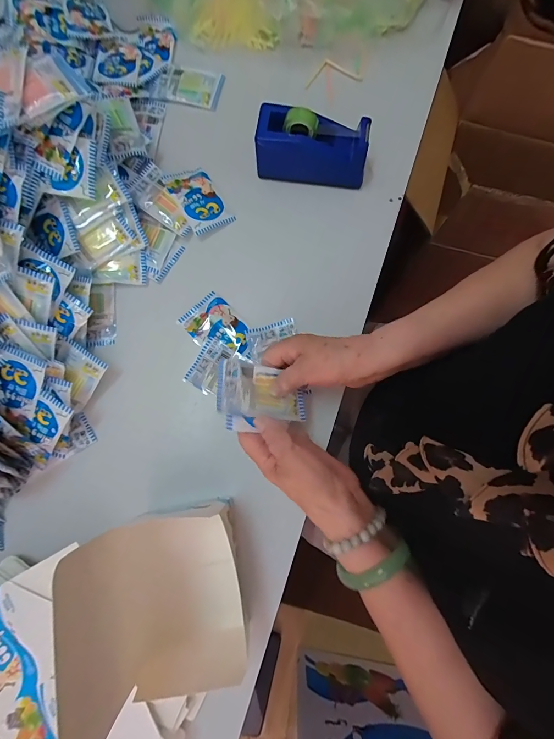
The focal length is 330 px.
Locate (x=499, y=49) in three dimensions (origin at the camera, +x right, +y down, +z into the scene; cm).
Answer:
(33.7, -48.3, 49.9)

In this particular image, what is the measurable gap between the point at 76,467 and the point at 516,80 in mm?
872

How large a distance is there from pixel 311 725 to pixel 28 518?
1.474ft

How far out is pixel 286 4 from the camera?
1.474ft

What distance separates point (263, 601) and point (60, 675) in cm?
23.2

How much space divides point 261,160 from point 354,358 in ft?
1.04

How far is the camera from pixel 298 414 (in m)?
0.37

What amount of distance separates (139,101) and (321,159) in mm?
303

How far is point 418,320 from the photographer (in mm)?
322

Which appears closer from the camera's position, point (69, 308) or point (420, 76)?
point (69, 308)

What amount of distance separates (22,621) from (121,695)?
0.13 metres

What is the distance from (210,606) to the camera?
14.40 inches

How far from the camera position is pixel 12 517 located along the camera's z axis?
40.3 cm

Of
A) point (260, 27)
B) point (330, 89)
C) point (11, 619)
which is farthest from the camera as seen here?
point (330, 89)

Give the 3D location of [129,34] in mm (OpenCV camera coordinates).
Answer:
(-237, -537, 530)

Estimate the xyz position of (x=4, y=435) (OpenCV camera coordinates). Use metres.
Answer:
(-0.302, 0.073, 0.367)

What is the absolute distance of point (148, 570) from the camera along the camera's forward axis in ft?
1.14

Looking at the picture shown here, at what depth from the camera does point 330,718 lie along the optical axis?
44.6 centimetres

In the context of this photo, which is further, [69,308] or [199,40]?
[199,40]

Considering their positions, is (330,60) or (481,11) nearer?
(330,60)

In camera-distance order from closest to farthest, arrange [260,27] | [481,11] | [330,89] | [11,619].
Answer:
1. [11,619]
2. [260,27]
3. [330,89]
4. [481,11]

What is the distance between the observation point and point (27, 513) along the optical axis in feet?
1.31

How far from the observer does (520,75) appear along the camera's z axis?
524 millimetres
